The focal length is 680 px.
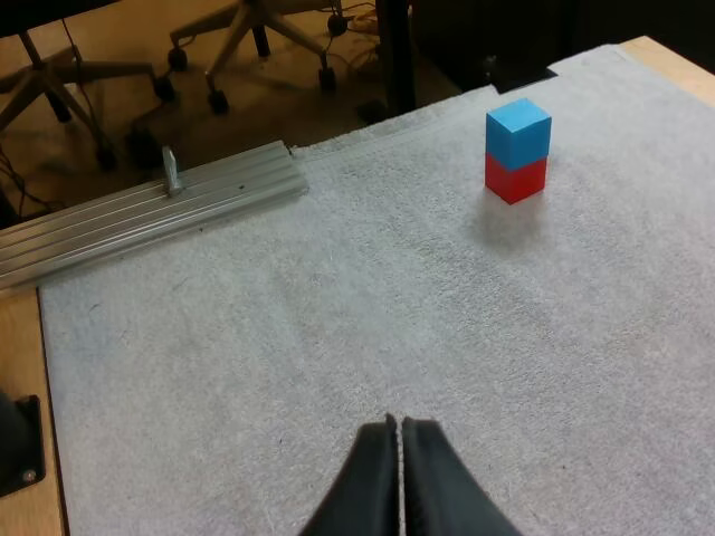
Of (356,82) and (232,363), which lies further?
(356,82)

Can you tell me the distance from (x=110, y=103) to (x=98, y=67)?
0.120 metres

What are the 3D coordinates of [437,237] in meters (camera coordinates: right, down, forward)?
(0.062, -0.036, 0.586)

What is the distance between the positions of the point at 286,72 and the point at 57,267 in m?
1.817

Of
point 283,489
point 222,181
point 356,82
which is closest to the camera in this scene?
point 283,489

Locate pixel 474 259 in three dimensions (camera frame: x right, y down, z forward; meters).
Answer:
(0.090, -0.016, 0.562)

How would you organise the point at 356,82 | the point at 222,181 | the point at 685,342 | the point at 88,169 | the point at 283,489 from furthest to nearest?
1. the point at 356,82
2. the point at 88,169
3. the point at 222,181
4. the point at 685,342
5. the point at 283,489

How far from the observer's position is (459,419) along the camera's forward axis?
46.1 centimetres

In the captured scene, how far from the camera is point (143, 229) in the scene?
0.626 meters

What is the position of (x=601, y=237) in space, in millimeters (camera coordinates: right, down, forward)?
(194, -34, 563)

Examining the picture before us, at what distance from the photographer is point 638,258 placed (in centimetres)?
54.3

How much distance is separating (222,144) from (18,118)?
0.757 metres

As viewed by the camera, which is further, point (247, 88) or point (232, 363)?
point (247, 88)

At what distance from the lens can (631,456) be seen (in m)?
0.429

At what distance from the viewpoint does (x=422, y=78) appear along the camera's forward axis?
82.14 inches

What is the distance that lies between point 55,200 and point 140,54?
0.744 metres

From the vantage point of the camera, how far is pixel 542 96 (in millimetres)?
715

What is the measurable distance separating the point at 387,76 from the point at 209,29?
38.23 inches

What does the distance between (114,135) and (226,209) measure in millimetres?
1679

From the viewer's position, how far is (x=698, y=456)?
424 millimetres

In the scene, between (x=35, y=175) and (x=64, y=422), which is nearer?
(x=64, y=422)

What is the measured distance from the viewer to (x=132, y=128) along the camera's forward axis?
2.116 meters

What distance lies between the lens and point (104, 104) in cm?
226.3
